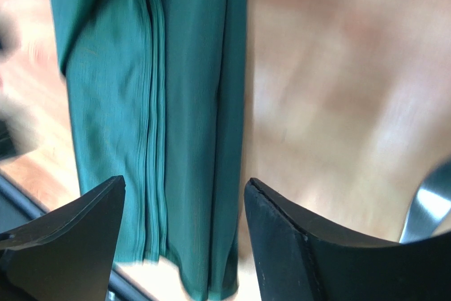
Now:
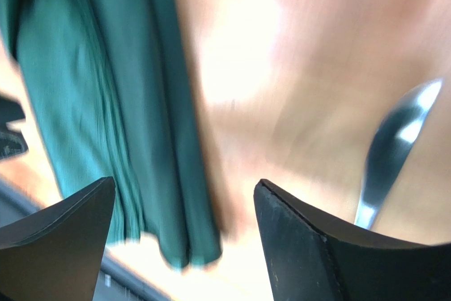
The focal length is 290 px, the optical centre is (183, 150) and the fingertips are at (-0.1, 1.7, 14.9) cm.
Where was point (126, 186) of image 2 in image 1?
[154, 204]
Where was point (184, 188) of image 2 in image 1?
[216, 215]
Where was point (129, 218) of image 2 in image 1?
[151, 239]
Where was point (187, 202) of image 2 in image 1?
[216, 230]
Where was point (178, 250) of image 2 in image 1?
[200, 283]
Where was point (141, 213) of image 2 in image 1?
[164, 235]
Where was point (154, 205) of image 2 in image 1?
[181, 230]
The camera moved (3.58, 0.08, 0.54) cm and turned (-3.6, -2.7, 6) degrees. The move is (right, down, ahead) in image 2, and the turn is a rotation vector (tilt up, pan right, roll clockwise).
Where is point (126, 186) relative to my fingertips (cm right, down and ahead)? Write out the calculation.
In image 1: (154, 204)
Lens distortion: small
Without the rotation = (154, 204) rotated by (3.6, 2.7, -6) degrees = (173, 187)
Parallax in x = 173 - 126 = 47 px
Pixels from centre = 173 - 183 = -10 px
Depth = (focal length * move right - pixels from centre * move ahead) / parallax = (290 * 3.58 - (-10) * 0.54) / 47 = (1038.2 - (-5.4)) / 47 = 1043.6 / 47 = 22.2 cm
Right of the camera = (x - centre x) * depth / focal length = (126 - 183) * 22.2 / 290 = -4.4 cm
Down from the camera = (y - centre y) * depth / focal length = (186 - 150) * 22.2 / 290 = 2.8 cm
From the fingertips = (right, down, depth) - fingertips = (-4.4, 2.8, 22.2) - (-0.1, 1.7, 14.9) = (-4.3, 1.1, 7.3) cm
Between the fingers? no
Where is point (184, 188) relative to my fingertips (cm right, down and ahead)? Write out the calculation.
In image 1: (216, 215)
Lens distortion: small
Without the rotation = (216, 215) rotated by (3.6, 2.7, -6) degrees = (235, 192)
Parallax in x = 235 - 184 = 51 px
Pixels from centre = 235 - 183 = 52 px
Depth = (focal length * move right - pixels from centre * move ahead) / parallax = (290 * 3.58 - 52 * 0.54) / 51 = (1038.2 - 28.08) / 51 = 1010.12 / 51 = 19.8 cm
Right of the camera = (x - centre x) * depth / focal length = (184 - 183) * 19.8 / 290 = 0.1 cm
Down from the camera = (y - centre y) * depth / focal length = (188 - 150) * 19.8 / 290 = 2.6 cm
From the fingertips = (right, down, depth) - fingertips = (0.1, 2.6, 19.8) - (-0.1, 1.7, 14.9) = (0.2, 0.9, 4.9) cm
Between the fingers? no
